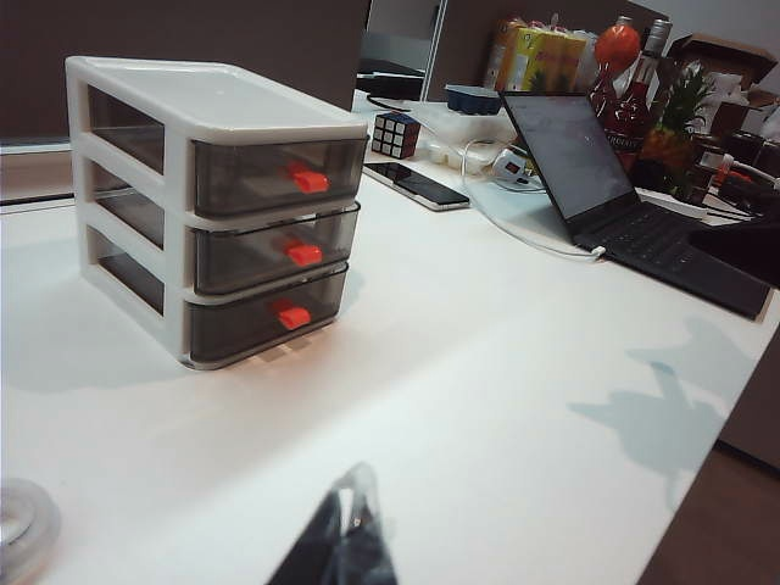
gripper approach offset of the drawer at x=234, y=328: 0.24 metres.
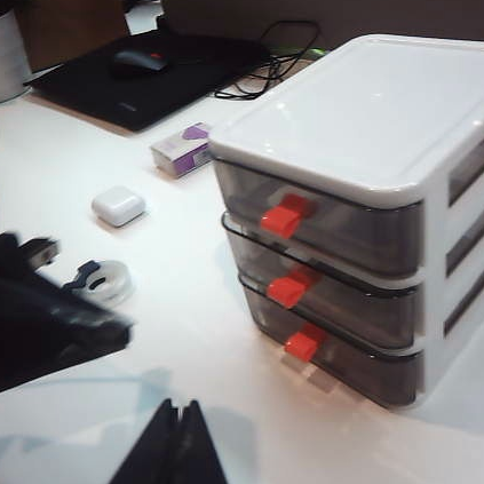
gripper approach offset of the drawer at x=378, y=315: 0.14 metres.
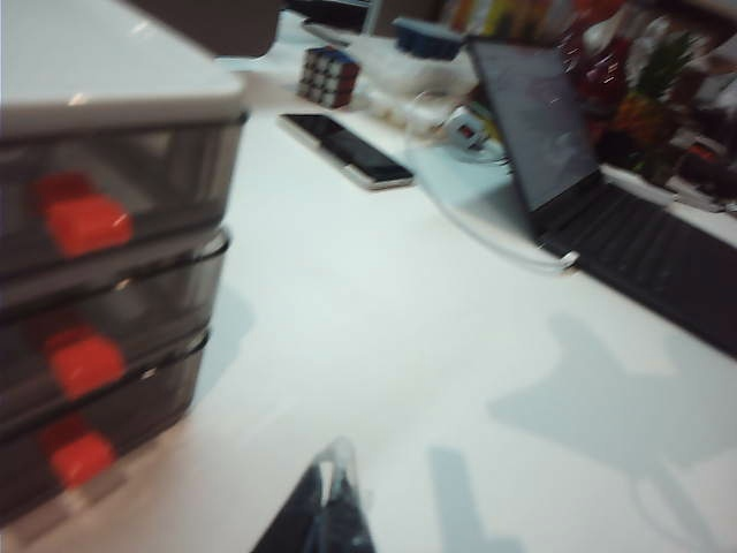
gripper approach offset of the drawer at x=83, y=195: 0.08 metres.
